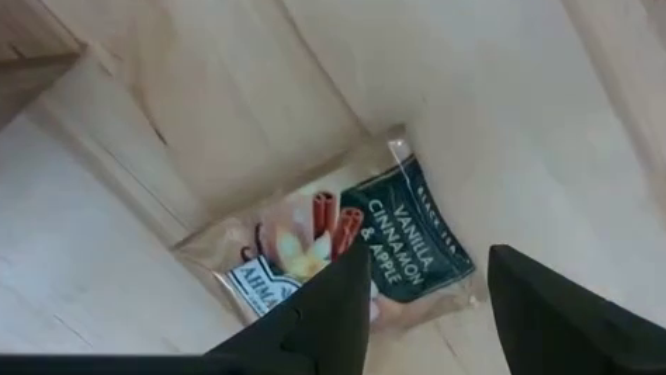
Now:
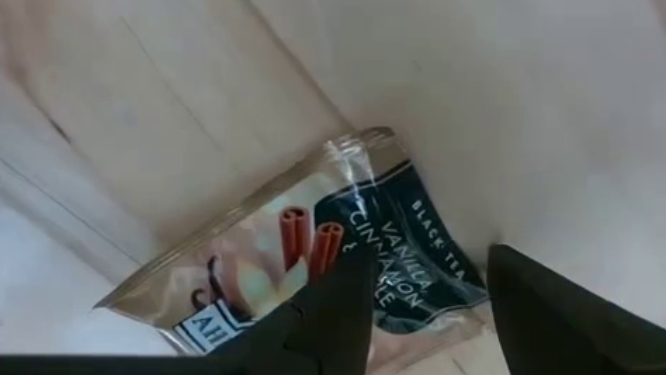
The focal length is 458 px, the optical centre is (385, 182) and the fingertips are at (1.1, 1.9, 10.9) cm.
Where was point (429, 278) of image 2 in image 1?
[430, 255]
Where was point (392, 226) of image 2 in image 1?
[404, 210]
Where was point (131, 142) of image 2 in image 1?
[208, 142]
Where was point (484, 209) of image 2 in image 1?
[471, 204]
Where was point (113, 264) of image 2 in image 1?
[171, 233]
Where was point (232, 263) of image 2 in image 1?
[273, 229]
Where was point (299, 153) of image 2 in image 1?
[330, 152]
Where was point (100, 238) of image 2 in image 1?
[168, 214]
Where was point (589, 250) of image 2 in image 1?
[551, 239]
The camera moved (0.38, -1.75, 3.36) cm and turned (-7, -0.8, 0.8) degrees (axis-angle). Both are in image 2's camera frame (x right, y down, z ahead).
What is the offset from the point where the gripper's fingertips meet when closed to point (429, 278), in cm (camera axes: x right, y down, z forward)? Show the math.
In image 1: (430, 255)
Lens distortion: small
With the camera's turn undone = (430, 255) rotated by (7, 0.8, -0.8) degrees = (437, 198)
Parallax in y = 198 - 278 = -80 px
Pixels from centre = 198 - 182 = 16 px
Depth = (focal length × move down - pixels from centre × move ahead) / parallax = (458 × (-1.75) - 16 × 3.36) / (-80) = (-801.5 - 53.76) / (-80) = -855.26 / (-80) = 10.7 cm
Right of the camera = (x - centre x) × depth / focal length = (429 - 385) × 10.7 / 458 = 1.0 cm
Down from the camera = (y - centre y) × depth / focal length = (278 - 182) × 10.7 / 458 = 2.2 cm
Offset = (right, down, depth) - fingertips = (1.0, 2.2, 10.7) - (1.1, 1.9, 10.9) = (-0.1, 0.3, -0.2) cm
Would the fingertips close on that exact spot? yes
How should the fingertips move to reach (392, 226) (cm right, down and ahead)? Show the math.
In image 1: (404, 210)
Lens distortion: small
With the camera's turn undone = (404, 210) rotated by (7, 0.8, -0.8) degrees = (410, 154)
Parallax in y = 154 - 226 = -72 px
Pixels from centre = 154 - 182 = -28 px
Depth = (focal length × move down - pixels from centre × move ahead) / parallax = (458 × (-1.75) - (-28) × 3.36) / (-72) = (-801.5 - (-94.08)) / (-72) = -707.42 / (-72) = 9.8 cm
Right of the camera = (x - centre x) × depth / focal length = (392 - 385) × 9.8 / 458 = 0.1 cm
Down from the camera = (y - centre y) × depth / focal length = (226 - 182) × 9.8 / 458 = 0.9 cm
Offset = (right, down, depth) - fingertips = (0.1, 0.9, 9.8) - (1.1, 1.9, 10.9) = (-1.0, -1.0, -1.1) cm
Would the fingertips close on that exact spot? maybe
